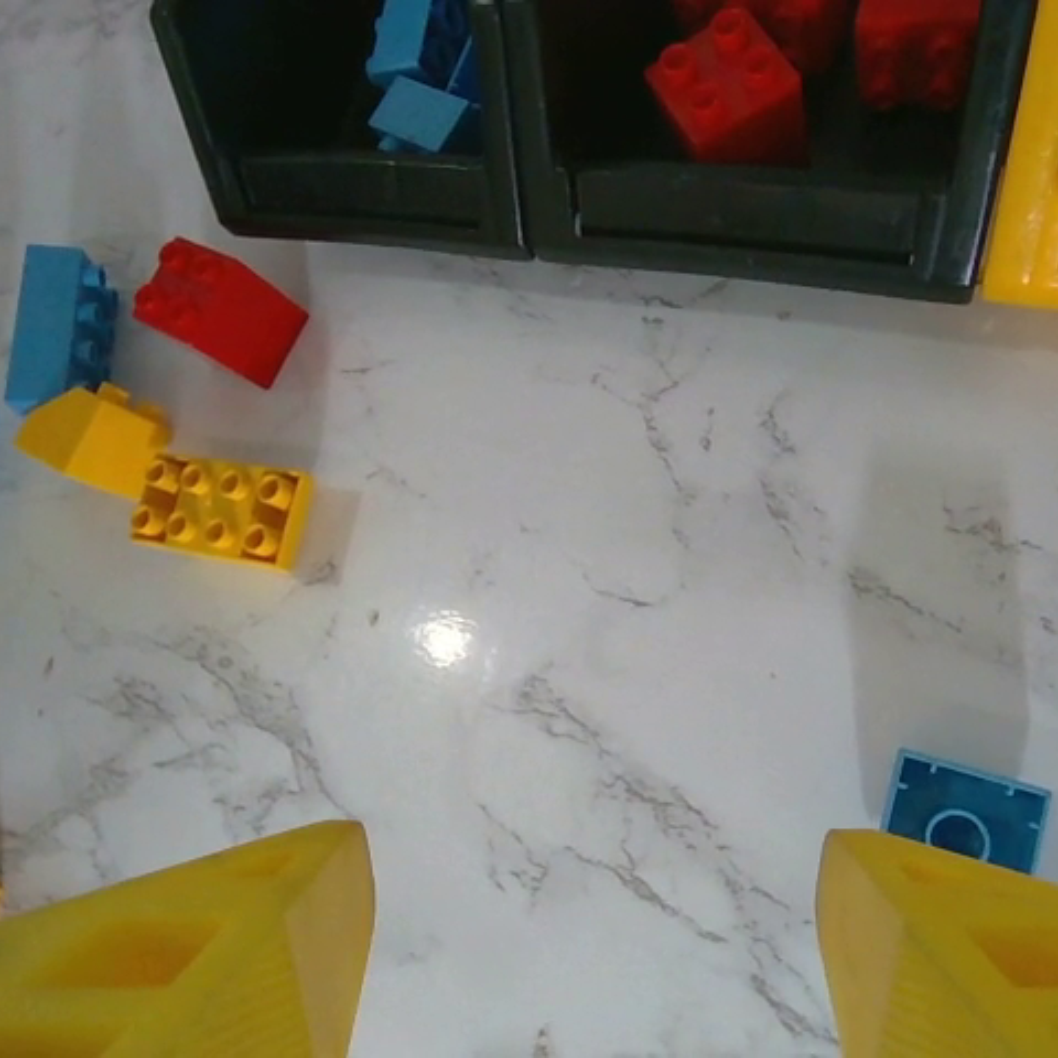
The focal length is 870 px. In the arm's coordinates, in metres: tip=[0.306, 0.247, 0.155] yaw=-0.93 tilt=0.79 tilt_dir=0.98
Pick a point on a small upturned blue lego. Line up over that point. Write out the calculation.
Small upturned blue lego: pixel (966, 812)
Where the gripper would land: (774, 836)
Offset right in the picture ≈ 0.045 m
Offset up in the picture ≈ 0.005 m
Picture right, in the arm's axes = (cos(yaw), sin(yaw)) = (cos(-0.93), sin(-0.93)) = (0.598, -0.802)
Picture up, in the arm's axes = (-sin(yaw), cos(yaw)) = (0.802, 0.598)
Move = offset right * picture right + offset up * picture up = 0.045 * (0.598, -0.802) + 0.005 * (0.802, 0.598) = (0.031, -0.033) m
Goal = tip + move = (0.306, 0.247) + (0.031, -0.033) = (0.337, 0.214) m
Distance to move = sqrt(0.031^2 + (-0.033)^2) = 0.045 m
Lined up already (within 0.02 m)? 0.045 >= 0.02, so no
